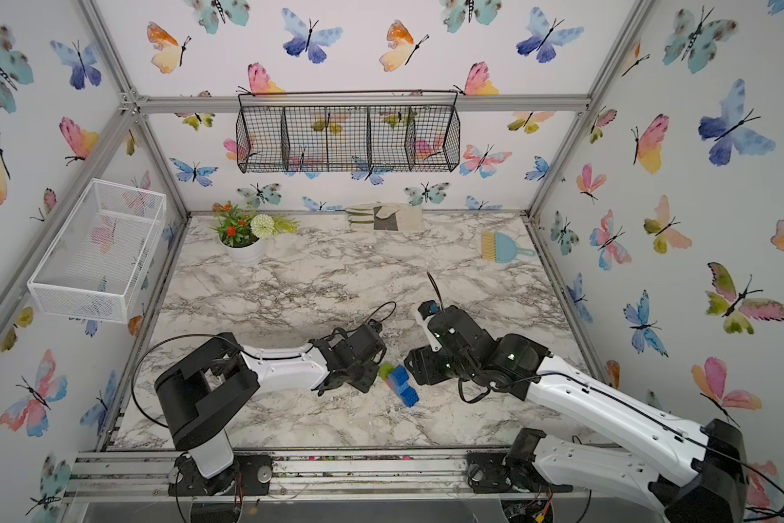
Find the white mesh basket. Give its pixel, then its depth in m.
(105, 244), 0.894 m
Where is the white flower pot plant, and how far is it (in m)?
(242, 233), 0.987 m
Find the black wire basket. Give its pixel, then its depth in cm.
(301, 130), 99.2 cm
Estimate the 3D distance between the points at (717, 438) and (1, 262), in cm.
102.3
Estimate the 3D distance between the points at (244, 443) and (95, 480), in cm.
30.4
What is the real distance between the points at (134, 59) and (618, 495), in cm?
125.8
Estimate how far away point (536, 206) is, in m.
1.230
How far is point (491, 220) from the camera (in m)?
1.219
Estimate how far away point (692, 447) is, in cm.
41.4
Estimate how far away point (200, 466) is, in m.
0.597
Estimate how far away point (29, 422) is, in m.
0.665
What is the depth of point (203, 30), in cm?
84.0
